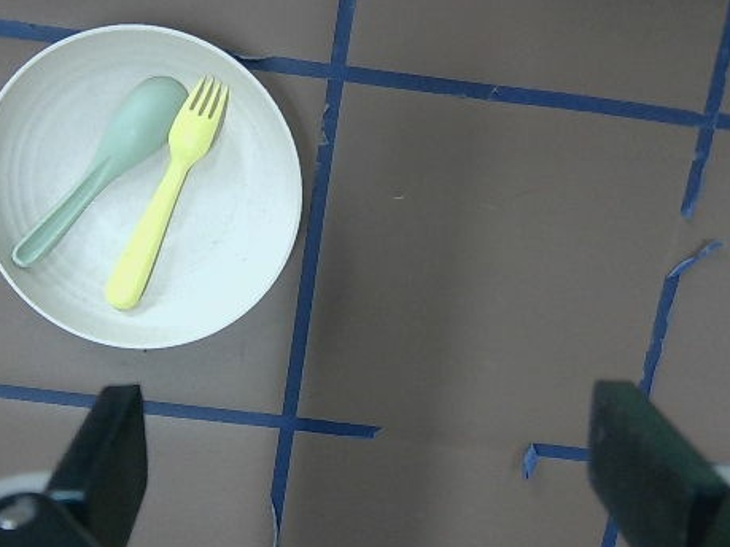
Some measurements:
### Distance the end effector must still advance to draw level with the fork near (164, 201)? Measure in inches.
12.0 inches

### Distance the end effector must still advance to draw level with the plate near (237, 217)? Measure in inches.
12.4 inches

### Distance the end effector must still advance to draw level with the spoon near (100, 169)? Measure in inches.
11.8 inches

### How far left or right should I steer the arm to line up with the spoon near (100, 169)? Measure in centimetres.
Left: 14.8 centimetres

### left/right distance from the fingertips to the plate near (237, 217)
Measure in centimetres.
Left: 6.6 centimetres

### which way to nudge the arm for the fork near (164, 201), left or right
Left

